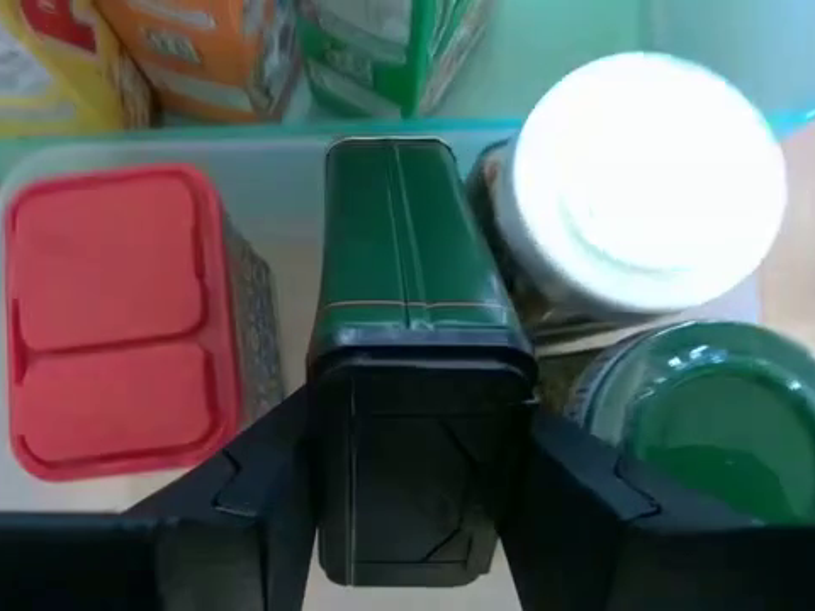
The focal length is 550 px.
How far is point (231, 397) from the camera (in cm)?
11.3
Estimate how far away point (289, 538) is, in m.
0.07
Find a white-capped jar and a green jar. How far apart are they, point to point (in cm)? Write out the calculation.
White-capped jar: pixel (637, 177), depth: about 8.9 cm
Green jar: pixel (708, 396), depth: about 8.4 cm
Gap in the image plane: about 3.6 cm
Depth gap = 8.9 - 8.4 = 0.5 cm
Distance = sqrt(gap in the image plane^2 + depth gap^2) = sqrt(3.6^2 + 0.5^2) = 3.6 cm
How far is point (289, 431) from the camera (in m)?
0.08
